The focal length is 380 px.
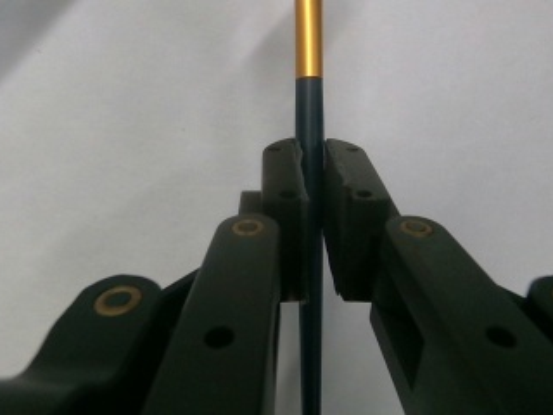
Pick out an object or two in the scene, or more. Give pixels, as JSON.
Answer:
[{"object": "thin brush", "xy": [308, 52]}]

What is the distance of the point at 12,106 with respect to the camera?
5.23 inches

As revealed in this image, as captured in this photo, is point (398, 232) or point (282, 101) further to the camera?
point (282, 101)

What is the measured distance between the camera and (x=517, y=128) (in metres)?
0.138

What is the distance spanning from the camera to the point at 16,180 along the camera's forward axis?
0.131 m

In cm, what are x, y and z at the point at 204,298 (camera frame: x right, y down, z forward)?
(-1.2, 1.5, 6.1)

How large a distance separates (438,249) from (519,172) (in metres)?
0.092

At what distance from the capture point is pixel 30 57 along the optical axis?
134 millimetres

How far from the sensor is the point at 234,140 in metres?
0.135

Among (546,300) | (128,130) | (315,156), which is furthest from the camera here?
(128,130)

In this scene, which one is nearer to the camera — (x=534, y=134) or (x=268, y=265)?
(x=268, y=265)

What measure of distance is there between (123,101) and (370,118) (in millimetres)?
89

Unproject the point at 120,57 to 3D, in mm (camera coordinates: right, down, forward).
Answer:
(-56, -54, 136)

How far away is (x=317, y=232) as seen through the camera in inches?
4.18

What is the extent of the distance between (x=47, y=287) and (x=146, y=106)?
0.071 m

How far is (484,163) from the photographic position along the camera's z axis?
137 mm

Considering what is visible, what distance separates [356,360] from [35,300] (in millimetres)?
111

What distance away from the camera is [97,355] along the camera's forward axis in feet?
0.175
